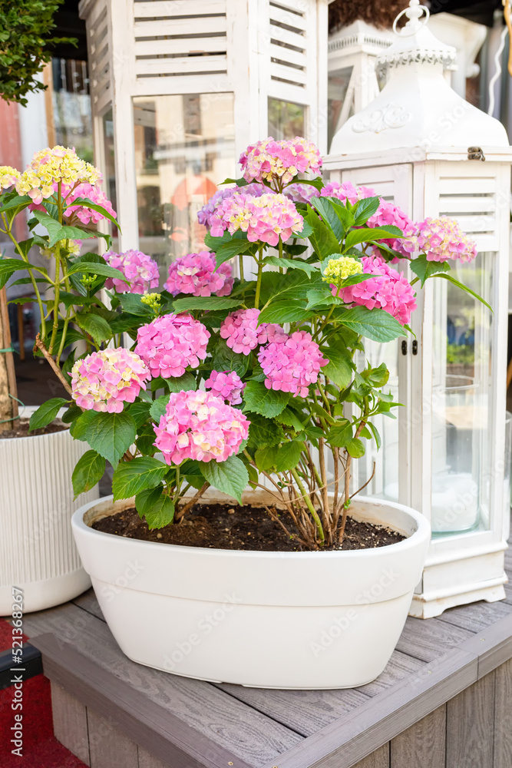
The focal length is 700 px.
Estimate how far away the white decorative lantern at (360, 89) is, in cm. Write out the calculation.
Edges: (362, 20), (328, 147)
True size ≈ 41.7 cm
Size in the image = sqrt((362 - 328)^2 + (147 - 20)^2) = 131 px
Depth = focal length * true size / size in the image = 700 * 41.7 / 131 = 222.8 cm
